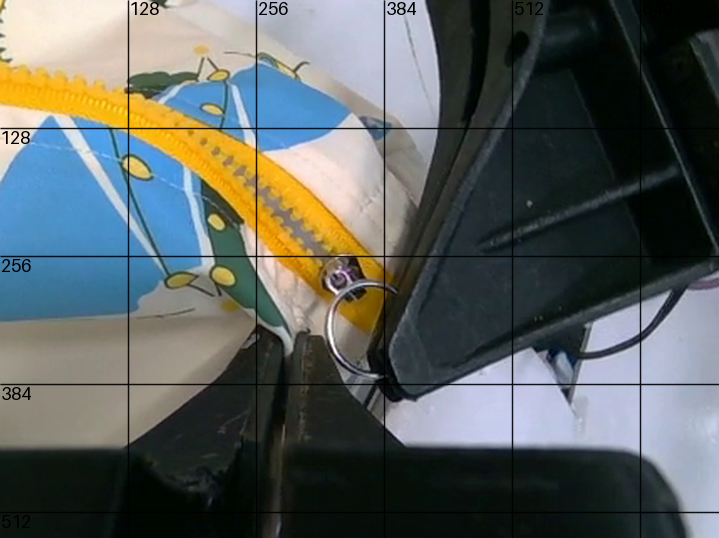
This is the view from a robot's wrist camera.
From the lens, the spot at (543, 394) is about 0.413 metres away.
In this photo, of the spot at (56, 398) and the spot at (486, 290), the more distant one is the spot at (56, 398).
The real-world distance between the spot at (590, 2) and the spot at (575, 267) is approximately 0.062 metres.
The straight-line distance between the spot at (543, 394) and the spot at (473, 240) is 0.293 metres.
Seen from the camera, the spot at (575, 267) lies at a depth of 0.156 metres.
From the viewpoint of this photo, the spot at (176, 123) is 0.143 metres away.
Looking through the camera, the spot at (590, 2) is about 0.158 metres away.
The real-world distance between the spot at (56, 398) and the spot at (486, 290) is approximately 0.117 metres.
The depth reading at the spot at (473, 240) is 0.147 metres.
